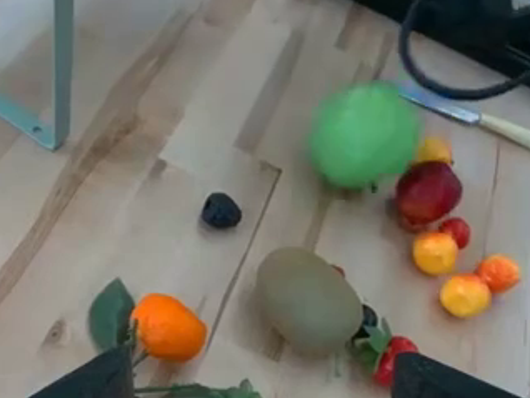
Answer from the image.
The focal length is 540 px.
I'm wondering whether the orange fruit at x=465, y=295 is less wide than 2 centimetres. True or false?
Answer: false
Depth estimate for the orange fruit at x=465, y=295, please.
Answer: 37.3 centimetres
